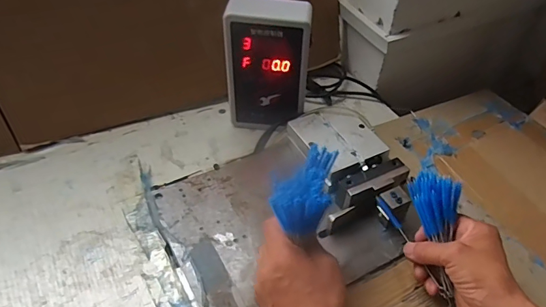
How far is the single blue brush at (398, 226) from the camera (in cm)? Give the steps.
Edges: (378, 195), (453, 298)
True size parallel to the image plane ≈ 14.4 cm
Size in pixels = √((453 − 378)² + (298 − 195)²) = 127 px
Focal length ≈ 420 px
Distance = focal length × true size ÷ size in pixels = 420 × 14.4 ÷ 127 = 47.6 cm
